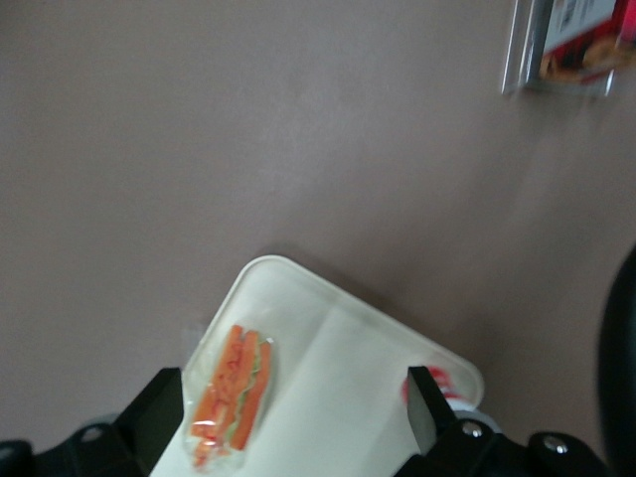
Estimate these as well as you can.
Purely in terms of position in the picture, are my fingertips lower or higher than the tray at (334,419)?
Higher.
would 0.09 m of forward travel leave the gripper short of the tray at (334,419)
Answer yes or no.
Yes.
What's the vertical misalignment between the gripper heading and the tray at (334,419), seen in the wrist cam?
0.160 m down.
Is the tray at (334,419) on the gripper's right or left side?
Right.
